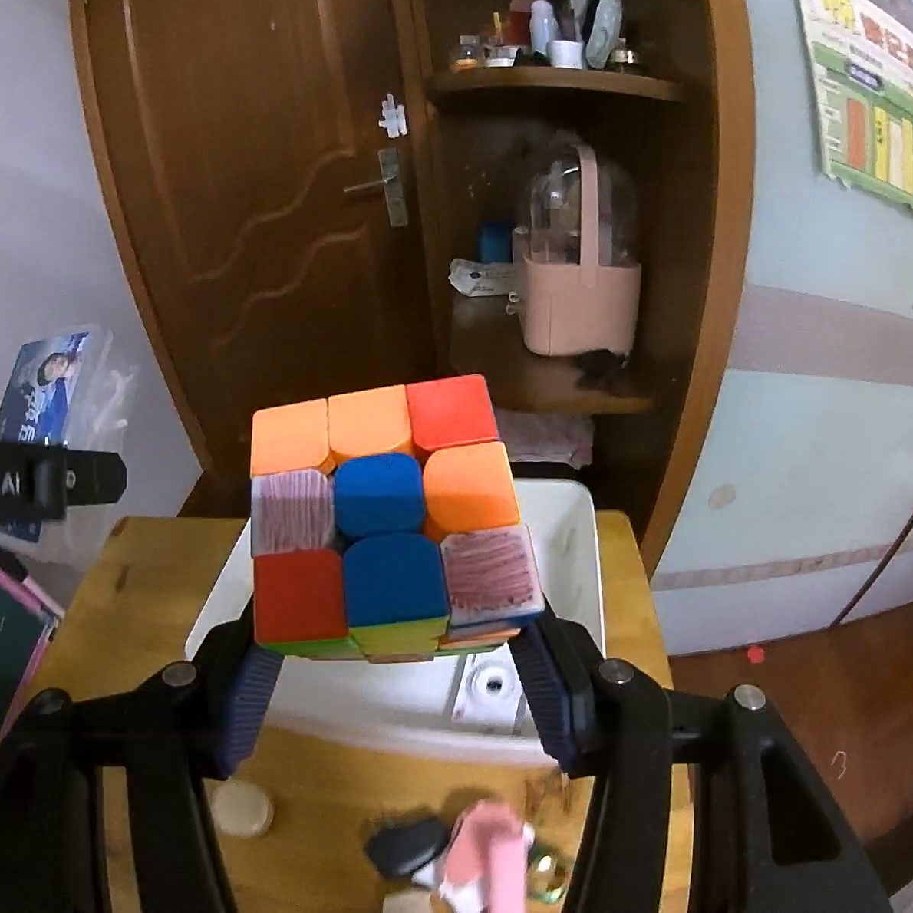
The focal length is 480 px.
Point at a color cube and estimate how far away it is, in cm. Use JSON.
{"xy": [390, 540], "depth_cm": 8.4}
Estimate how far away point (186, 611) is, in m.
0.444
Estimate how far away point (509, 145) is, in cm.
81.6
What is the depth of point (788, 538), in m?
0.633
